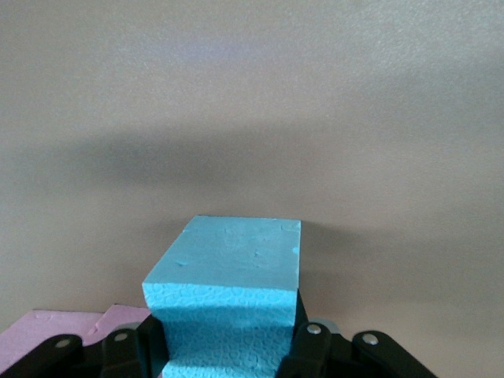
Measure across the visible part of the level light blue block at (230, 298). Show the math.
Real span ~ 5.6 cm
Endpoints: (145, 295), (295, 301)
Span in pixels = sqrt((295 - 145)**2 + (301 - 295)**2) = 150 px
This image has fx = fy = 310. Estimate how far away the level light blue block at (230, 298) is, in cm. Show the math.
Distance from the camera = focal length * real span / span in pixels = 310 * 5.6 / 150 = 11.6 cm
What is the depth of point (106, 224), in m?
0.18
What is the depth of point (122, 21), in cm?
14.3
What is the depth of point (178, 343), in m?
0.12
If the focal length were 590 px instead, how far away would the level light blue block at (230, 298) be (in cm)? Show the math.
Distance from the camera = focal length * real span / span in pixels = 590 * 5.6 / 150 = 22.0 cm
